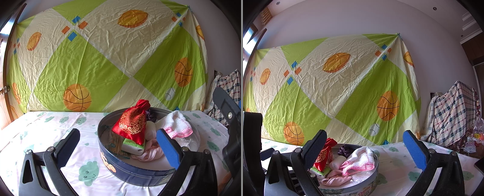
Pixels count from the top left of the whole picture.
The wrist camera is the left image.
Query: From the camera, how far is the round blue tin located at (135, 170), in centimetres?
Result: 10.4 cm
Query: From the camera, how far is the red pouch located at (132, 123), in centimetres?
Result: 19.8 cm
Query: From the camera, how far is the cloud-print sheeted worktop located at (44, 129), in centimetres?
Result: 27.7 cm
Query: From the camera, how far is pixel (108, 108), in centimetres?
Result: 44.6 cm
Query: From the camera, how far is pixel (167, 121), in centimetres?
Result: 22.9 cm
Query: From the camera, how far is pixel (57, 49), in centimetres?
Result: 30.9 cm
